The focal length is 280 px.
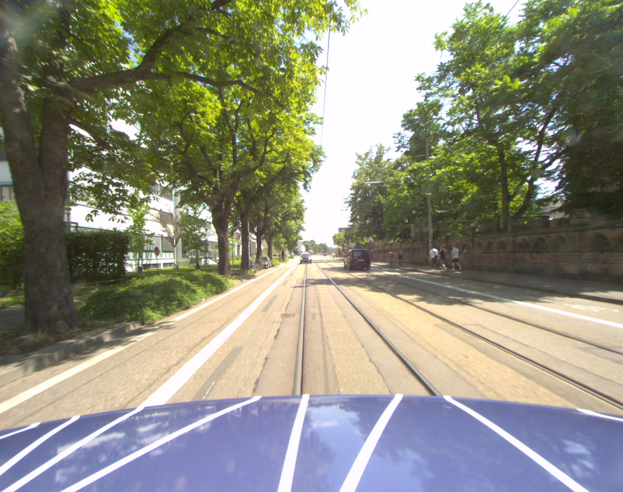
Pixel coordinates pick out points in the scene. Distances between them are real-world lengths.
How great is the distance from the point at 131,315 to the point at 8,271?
1247cm

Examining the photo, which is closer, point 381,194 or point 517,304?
point 517,304

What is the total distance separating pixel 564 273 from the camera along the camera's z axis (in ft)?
38.8

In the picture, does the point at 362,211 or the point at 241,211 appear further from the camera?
the point at 362,211

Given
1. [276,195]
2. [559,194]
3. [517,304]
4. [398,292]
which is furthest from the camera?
[276,195]

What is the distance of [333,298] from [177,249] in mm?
31532

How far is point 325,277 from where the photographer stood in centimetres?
1982

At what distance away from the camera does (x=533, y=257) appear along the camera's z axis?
13376 millimetres

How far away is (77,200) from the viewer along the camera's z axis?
8.23m

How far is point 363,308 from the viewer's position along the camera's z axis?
831 centimetres

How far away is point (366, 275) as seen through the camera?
811 inches

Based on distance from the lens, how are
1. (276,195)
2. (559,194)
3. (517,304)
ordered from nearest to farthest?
(517,304) < (559,194) < (276,195)

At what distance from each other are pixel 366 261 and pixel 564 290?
40.7 ft

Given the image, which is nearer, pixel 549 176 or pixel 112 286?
pixel 112 286

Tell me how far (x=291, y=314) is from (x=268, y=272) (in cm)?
1866

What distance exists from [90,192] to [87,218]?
771mm

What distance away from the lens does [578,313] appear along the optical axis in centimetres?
722

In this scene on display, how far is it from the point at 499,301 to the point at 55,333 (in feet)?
38.2

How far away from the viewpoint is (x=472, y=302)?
8873mm

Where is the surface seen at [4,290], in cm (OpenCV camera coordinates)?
(-1488, 215, 1293)

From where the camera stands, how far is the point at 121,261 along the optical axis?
1410cm

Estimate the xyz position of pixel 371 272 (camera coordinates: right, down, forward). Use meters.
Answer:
(4.90, 2.23, 22.95)

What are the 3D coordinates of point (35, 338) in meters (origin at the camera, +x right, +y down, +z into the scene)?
(-5.12, 1.72, 4.93)
